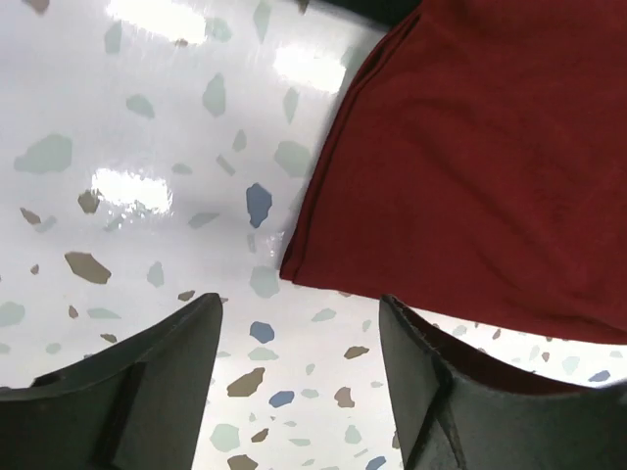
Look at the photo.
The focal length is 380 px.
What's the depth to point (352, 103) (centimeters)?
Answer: around 17.4 cm
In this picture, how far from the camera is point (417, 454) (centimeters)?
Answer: around 9.3 cm
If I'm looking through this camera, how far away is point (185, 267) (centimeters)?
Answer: around 18.9 cm
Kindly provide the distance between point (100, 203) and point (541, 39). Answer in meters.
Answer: around 0.217 m
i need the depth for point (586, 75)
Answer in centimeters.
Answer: around 19.2 cm
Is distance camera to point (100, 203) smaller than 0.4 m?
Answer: yes
